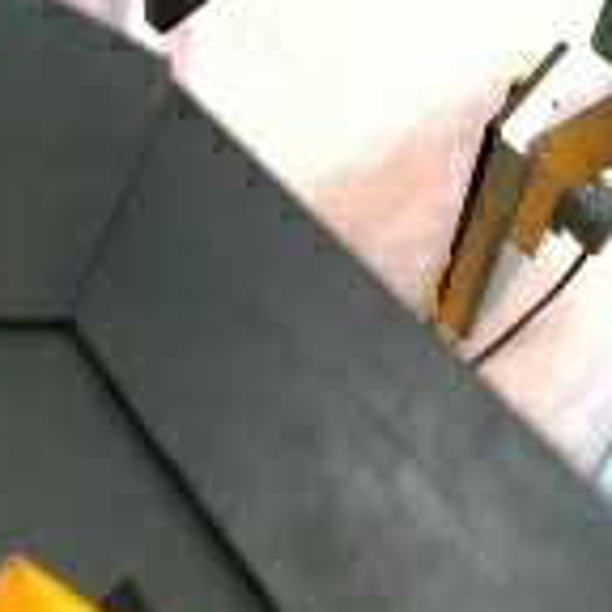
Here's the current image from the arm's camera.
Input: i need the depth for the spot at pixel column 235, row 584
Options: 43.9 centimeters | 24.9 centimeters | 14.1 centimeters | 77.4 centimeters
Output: 43.9 centimeters
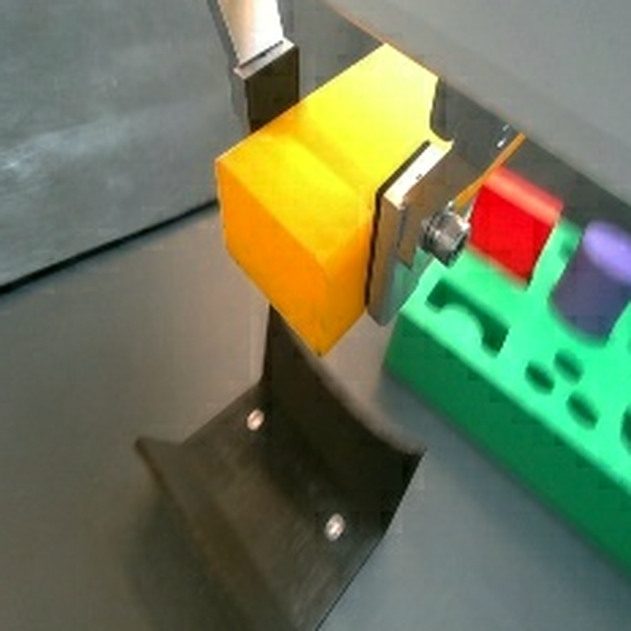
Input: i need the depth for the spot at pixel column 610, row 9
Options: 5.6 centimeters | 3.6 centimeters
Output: 5.6 centimeters
